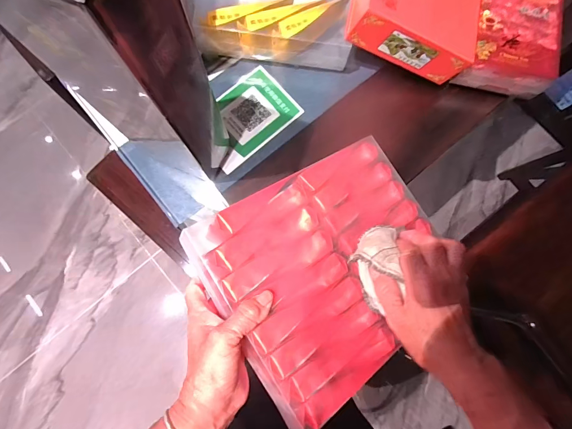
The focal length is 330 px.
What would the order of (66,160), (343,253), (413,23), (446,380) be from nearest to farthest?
(446,380) → (343,253) → (413,23) → (66,160)

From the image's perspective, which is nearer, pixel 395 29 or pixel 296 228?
pixel 296 228

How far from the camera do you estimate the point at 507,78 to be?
1.526 ft

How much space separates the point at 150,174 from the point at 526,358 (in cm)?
84.8

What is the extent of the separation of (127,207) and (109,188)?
0.199 feet

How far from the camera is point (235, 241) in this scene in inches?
12.85

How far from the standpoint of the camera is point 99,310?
1094mm

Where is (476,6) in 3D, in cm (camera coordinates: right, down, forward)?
(26.4, -28.8, 45.5)

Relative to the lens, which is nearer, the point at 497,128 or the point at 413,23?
the point at 413,23

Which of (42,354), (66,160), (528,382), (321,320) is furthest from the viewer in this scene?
(66,160)

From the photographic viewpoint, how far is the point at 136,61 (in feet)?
0.709

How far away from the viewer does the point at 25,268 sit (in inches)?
45.27

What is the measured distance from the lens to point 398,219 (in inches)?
16.10

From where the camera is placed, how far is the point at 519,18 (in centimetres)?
46.4

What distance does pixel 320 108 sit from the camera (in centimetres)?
50.9

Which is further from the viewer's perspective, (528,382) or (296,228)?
(528,382)

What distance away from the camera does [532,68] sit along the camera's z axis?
45.0 centimetres

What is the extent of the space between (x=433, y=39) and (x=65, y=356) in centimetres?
131.1

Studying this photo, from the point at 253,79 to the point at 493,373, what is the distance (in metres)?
0.468

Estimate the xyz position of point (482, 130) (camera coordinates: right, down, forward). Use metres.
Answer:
(0.747, -0.321, 1.247)

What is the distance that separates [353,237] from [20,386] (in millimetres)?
1259

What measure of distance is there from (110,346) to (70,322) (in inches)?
6.15

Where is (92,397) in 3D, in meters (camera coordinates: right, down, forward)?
(-0.628, 0.593, 1.069)
